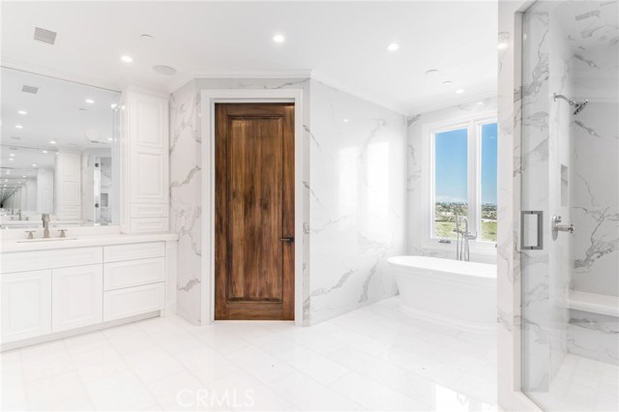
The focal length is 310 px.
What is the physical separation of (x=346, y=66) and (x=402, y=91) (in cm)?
101

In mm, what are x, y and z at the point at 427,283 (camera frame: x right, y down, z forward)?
(1241, 822, 3273)

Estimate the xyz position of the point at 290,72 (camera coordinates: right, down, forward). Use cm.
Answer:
(-19, -133, 309)

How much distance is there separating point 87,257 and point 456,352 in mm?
3421

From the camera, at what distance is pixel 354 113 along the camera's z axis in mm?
3639

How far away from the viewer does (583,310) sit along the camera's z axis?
1.62 metres

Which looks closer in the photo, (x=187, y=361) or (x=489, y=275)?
(x=187, y=361)

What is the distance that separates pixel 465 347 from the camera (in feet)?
8.76

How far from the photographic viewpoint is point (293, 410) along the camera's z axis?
72.4 inches

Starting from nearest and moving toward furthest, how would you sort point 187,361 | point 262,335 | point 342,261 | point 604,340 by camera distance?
point 604,340 < point 187,361 < point 262,335 < point 342,261

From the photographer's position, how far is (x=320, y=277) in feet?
10.7

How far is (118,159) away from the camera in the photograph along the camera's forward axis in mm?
3371

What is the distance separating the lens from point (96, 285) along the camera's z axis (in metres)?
2.97

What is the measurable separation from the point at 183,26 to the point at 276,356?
2658mm

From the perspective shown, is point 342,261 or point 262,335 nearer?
point 262,335

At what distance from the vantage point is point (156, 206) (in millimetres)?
3498

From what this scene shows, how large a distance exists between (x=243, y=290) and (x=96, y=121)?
2.46 meters

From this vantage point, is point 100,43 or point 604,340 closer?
point 604,340

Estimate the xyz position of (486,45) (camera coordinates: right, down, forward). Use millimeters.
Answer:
(1519, -1370, 2652)

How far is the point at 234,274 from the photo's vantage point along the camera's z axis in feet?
10.6

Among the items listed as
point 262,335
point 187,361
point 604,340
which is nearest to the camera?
point 604,340

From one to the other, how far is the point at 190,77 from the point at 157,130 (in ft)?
2.46

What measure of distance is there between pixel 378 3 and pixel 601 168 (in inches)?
64.7
